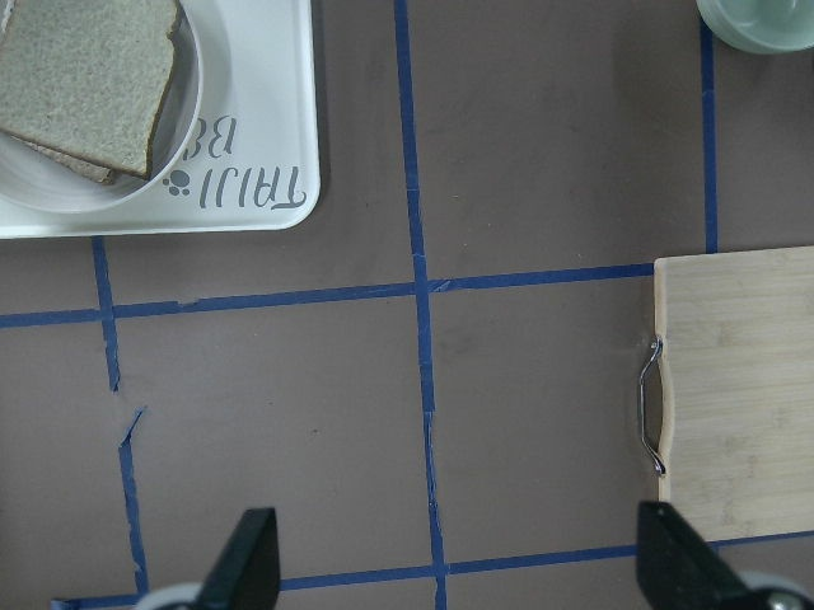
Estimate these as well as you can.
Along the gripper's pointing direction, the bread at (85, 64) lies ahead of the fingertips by 25 cm.
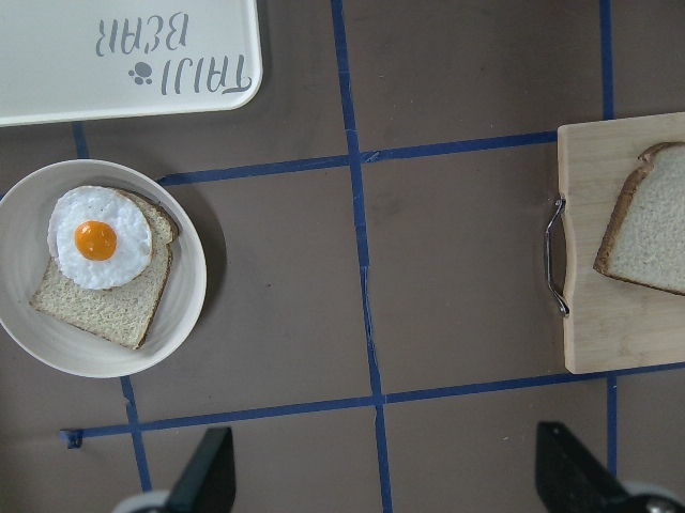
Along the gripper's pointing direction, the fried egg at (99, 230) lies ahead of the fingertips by 28 cm.
